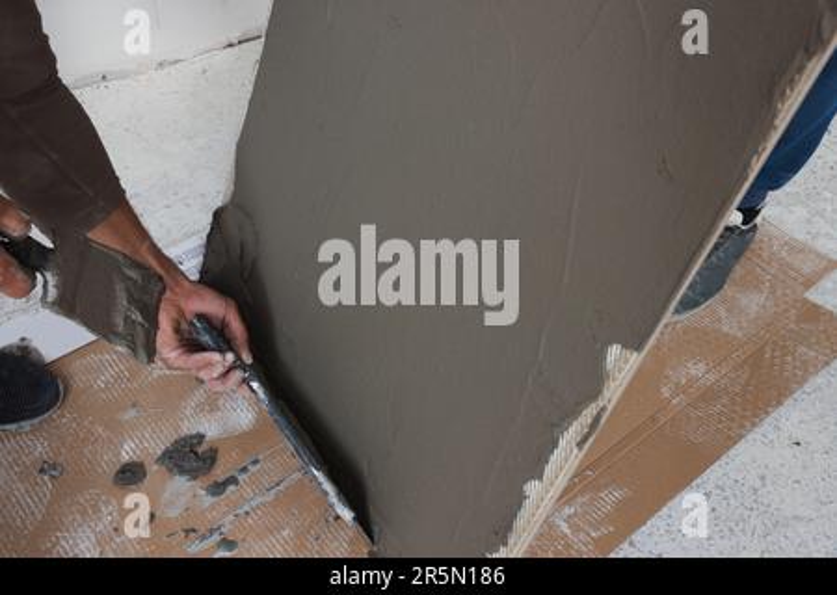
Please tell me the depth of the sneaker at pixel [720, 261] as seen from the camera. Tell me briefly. Its depth is about 1.53 m.
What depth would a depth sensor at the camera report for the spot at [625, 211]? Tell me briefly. Depth: 0.97 m.
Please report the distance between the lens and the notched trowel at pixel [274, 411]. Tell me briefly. Estimated at 1.27 m.
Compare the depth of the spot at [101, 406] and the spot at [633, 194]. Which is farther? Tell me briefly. The more distant is the spot at [101, 406].
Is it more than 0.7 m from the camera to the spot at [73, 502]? Yes
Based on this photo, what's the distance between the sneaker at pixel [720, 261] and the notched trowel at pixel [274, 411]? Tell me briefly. Roughly 0.63 m in a straight line.
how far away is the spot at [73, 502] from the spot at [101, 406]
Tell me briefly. About 0.14 m.
